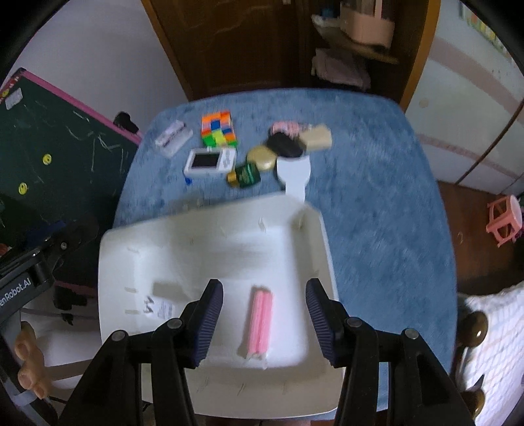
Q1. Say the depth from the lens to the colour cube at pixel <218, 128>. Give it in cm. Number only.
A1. 31.1

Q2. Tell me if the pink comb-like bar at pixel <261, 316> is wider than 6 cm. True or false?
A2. false

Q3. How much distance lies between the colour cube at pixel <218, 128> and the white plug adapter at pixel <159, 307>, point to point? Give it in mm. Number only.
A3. 296

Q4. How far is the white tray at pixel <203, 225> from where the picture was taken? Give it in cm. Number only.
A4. 26.2

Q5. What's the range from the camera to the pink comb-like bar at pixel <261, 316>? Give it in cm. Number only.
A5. 24.3

